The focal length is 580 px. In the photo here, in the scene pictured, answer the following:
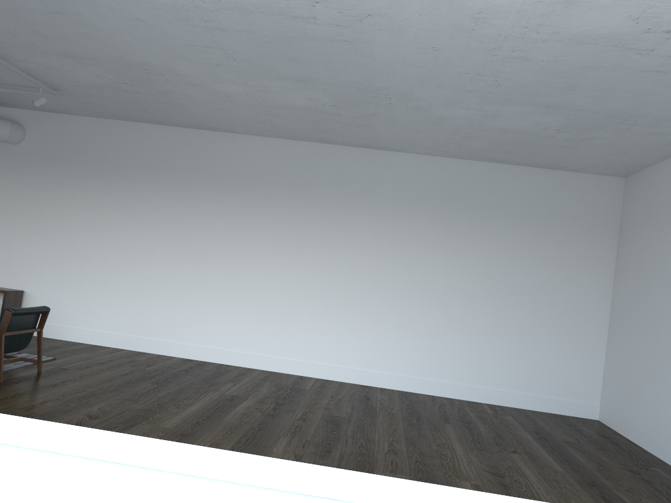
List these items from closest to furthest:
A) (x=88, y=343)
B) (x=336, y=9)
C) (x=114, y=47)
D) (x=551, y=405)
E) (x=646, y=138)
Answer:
(x=336, y=9), (x=114, y=47), (x=646, y=138), (x=551, y=405), (x=88, y=343)

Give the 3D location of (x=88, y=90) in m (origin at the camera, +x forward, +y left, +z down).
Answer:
(6.97, 2.97, -1.94)

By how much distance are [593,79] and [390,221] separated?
370 cm

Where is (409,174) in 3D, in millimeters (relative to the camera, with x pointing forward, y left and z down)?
(7984, -1013, -1058)

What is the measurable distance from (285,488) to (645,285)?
235 inches

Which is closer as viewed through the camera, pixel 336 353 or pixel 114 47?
pixel 114 47

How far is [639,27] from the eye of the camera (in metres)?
3.72

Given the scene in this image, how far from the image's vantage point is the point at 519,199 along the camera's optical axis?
784 cm

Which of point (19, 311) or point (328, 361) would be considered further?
point (328, 361)

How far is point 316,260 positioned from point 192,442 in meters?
3.93

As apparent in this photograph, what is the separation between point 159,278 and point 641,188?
6451mm

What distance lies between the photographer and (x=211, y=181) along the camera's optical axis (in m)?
8.20

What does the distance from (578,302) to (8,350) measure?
6746 millimetres

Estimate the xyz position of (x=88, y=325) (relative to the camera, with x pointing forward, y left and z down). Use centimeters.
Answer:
(823, 350, 104)

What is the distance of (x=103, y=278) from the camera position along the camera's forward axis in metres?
8.25

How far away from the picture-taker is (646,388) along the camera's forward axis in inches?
252

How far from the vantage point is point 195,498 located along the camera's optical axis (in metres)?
2.47

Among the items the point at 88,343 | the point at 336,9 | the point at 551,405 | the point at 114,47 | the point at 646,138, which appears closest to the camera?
the point at 336,9

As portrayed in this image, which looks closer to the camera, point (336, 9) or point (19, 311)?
point (336, 9)

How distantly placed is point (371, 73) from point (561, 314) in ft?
14.5

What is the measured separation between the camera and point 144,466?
2.15 meters

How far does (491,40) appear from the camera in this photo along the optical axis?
4178 millimetres

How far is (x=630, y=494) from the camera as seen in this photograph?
181 inches
